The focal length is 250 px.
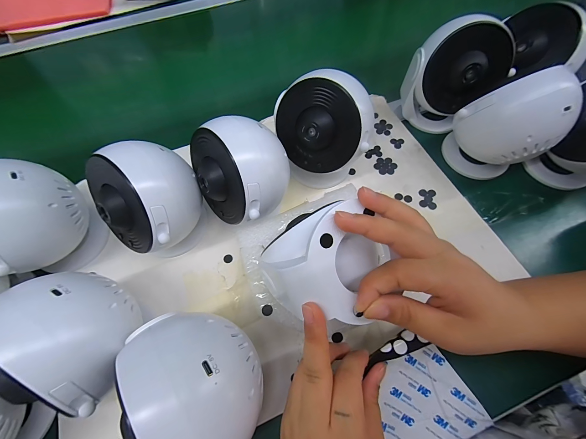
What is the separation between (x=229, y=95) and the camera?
1.14 m

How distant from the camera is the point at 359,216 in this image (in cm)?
16.2

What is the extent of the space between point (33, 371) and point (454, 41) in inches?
18.55

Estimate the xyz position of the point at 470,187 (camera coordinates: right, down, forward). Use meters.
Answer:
(0.232, -0.042, 0.331)

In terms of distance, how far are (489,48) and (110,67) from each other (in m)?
1.18

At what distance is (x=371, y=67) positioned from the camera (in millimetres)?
875

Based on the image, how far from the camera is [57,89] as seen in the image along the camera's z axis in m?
0.90

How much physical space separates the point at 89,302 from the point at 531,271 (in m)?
0.43

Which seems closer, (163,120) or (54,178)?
(54,178)

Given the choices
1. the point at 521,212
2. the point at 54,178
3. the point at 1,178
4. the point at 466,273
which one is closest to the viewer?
the point at 466,273

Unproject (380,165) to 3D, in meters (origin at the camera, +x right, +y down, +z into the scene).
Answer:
(0.121, -0.075, 0.350)

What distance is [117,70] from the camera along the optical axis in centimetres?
96.4

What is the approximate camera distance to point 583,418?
0.21 m

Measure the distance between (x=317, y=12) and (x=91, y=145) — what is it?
1043mm

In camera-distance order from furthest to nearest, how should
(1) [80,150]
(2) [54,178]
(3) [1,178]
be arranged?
(1) [80,150], (2) [54,178], (3) [1,178]

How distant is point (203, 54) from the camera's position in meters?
1.02

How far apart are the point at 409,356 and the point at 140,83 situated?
125.8cm

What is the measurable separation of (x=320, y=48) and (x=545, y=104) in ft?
3.44

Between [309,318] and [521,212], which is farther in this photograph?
[521,212]

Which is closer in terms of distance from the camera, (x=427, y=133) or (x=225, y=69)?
(x=427, y=133)

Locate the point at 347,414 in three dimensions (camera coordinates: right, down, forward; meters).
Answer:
(0.033, 0.115, 0.150)

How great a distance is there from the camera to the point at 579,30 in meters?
0.29

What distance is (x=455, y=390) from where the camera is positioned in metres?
0.22
